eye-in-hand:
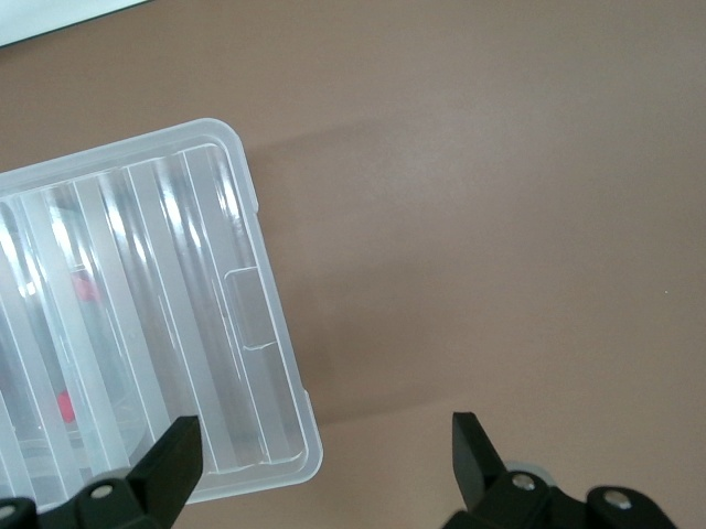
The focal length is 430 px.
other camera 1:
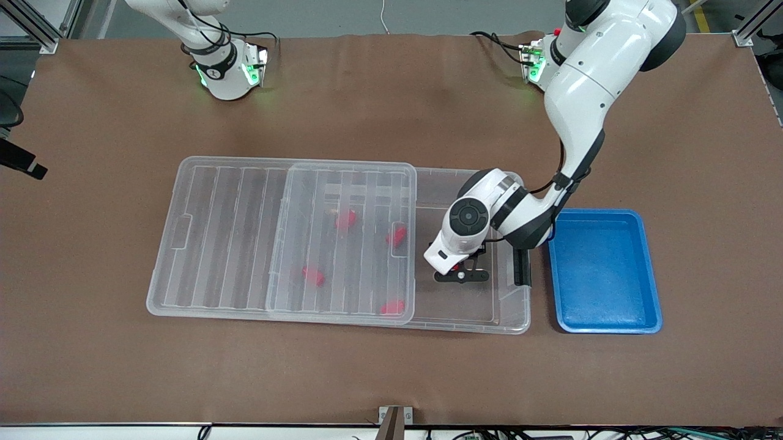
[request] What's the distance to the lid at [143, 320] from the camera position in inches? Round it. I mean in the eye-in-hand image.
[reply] 20in.
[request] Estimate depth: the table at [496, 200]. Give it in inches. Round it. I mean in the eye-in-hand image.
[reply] 23in.
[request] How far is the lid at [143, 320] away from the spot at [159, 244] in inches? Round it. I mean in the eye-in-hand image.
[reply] 4in.
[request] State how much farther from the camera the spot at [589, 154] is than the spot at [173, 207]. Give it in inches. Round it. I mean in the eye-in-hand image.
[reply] 3in.
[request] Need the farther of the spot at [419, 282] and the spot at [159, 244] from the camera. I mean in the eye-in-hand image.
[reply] The spot at [419, 282].
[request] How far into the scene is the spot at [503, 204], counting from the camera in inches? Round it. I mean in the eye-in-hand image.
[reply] 23in.
